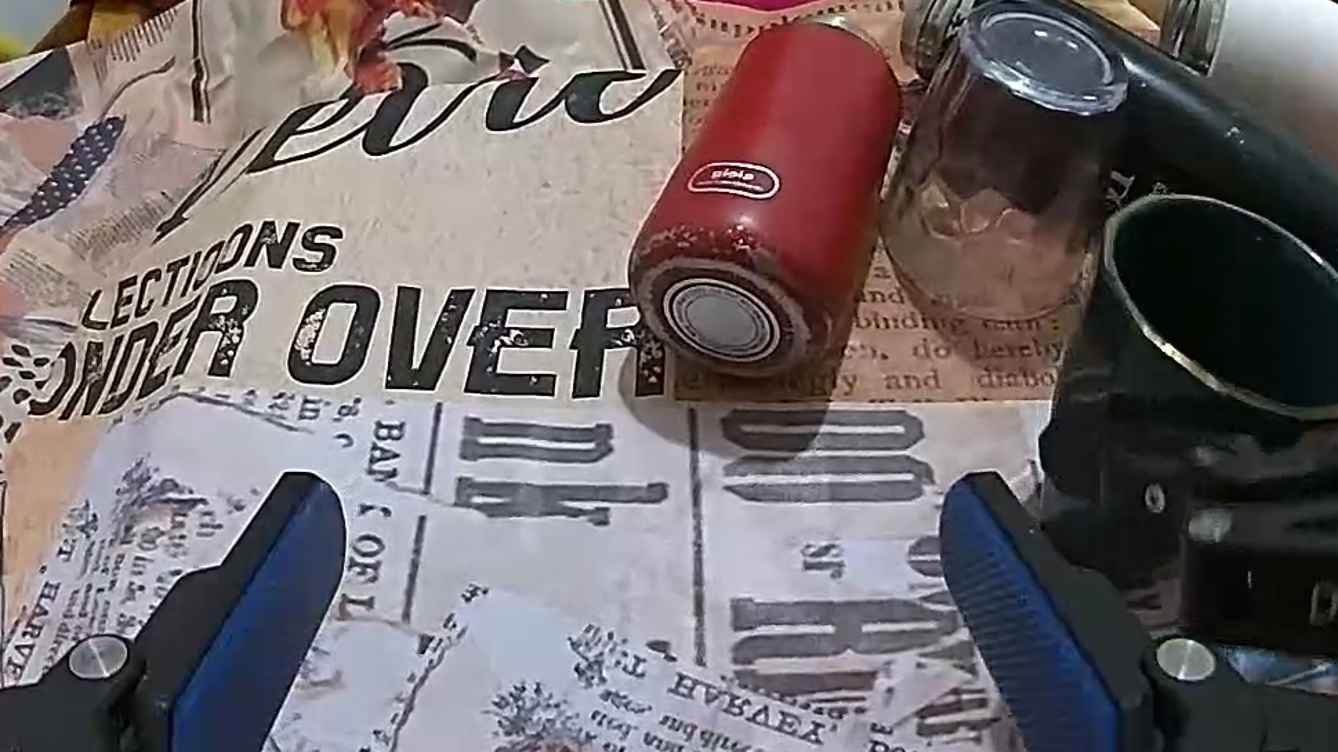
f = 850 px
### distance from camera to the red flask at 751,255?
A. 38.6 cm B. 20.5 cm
B.

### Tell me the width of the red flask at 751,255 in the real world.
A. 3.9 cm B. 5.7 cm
B.

